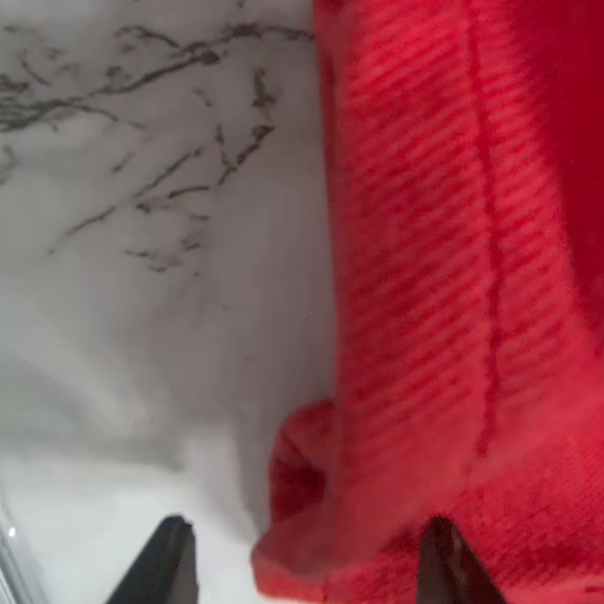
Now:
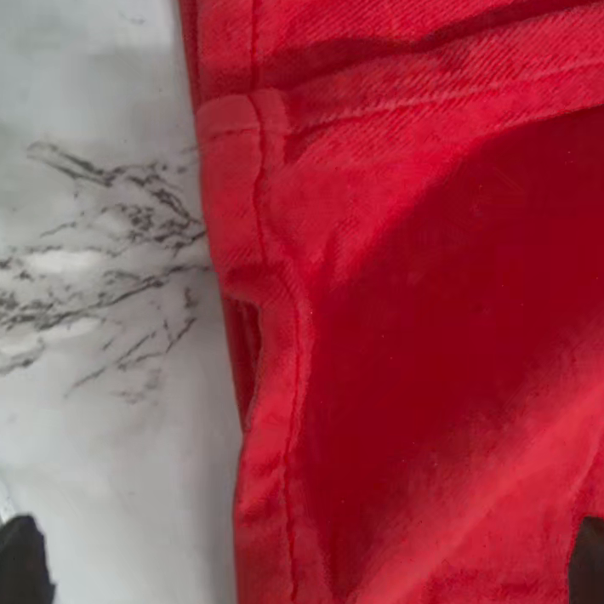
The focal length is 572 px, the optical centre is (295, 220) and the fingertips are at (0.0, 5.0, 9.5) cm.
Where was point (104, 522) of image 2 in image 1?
[112, 464]
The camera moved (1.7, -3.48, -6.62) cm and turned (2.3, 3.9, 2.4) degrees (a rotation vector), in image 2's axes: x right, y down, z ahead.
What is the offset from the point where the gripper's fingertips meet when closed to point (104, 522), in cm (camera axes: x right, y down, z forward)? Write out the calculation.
In image 1: (112, 464)
Lens distortion: small
Without the rotation = (112, 464) rotated by (-2.3, -3.9, -2.4) degrees = (76, 507)
Shift in x = 76 - 104 = -28 px
Pixels from centre = 76 - 295 = -219 px
Depth = (focal length · move right - pixels from centre · move ahead) / shift = (572 · 1.7 - (-219) · (-6.62)) / (-28) = (972.4 - 1449.78) / (-28) = -477.38 / (-28) = 17.0 cm
Right of the camera ≈ -5.7 cm
Down from the camera ≈ 8.5 cm
From the fingertips = (right, down, depth) - fingertips = (-5.7, 8.5, 17.0) - (0.0, 5.0, 9.5) = (-5.7, 3.5, 7.5) cm
Would the fingertips close on that exact spot? no
